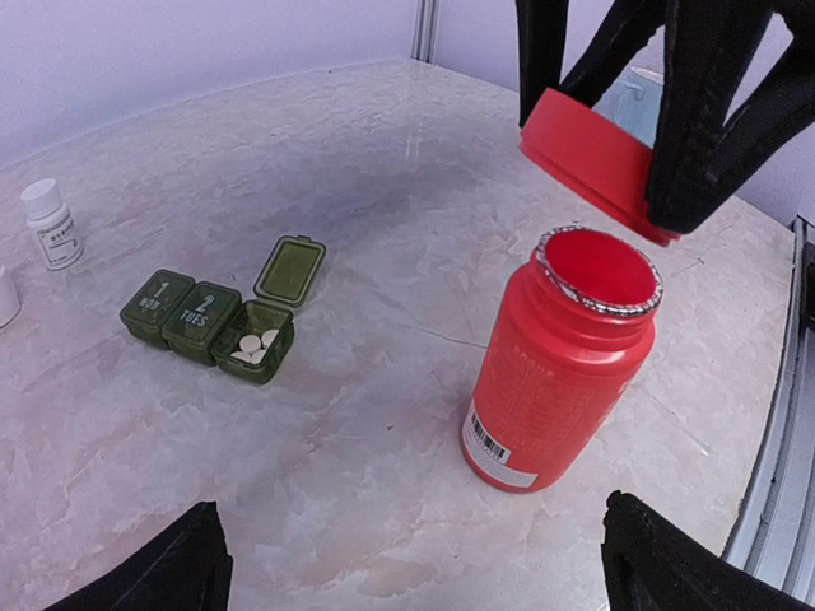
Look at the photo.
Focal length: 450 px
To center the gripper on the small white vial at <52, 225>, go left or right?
The small white vial at <52, 225>? left.
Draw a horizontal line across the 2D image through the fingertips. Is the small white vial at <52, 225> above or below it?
In the 2D image, the small white vial at <52, 225> is above the fingertips.
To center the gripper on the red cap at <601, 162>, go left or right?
The red cap at <601, 162>? right.
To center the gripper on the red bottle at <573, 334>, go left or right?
The red bottle at <573, 334>? right.
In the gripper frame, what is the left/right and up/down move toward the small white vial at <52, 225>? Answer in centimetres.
It's 23.8 centimetres left and 3.3 centimetres up in the gripper's frame.
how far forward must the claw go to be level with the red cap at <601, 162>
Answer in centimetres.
2.9 centimetres.
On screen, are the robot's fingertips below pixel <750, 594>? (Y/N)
N.
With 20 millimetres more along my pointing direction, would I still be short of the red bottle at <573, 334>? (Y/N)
Y
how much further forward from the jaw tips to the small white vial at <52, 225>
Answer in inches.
Around 6.7 inches to go.
